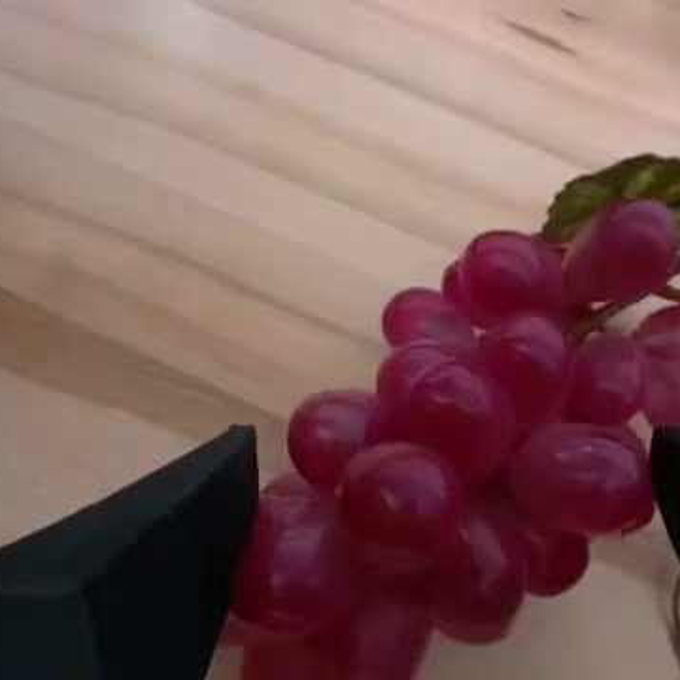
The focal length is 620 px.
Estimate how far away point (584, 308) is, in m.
0.13
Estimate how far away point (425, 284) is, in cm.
16.9
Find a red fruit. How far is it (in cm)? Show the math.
Position in the image: (399, 488)
Edges: (353, 459), (442, 548)
Span in the image = sqrt((442 - 353)^2 + (548 - 459)^2) = 126 px
True span: about 1.9 cm
Distance from the camera = focal length * true span / span in the image = 620 * 1.9 / 126 = 9.3 cm
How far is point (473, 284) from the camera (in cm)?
12.2
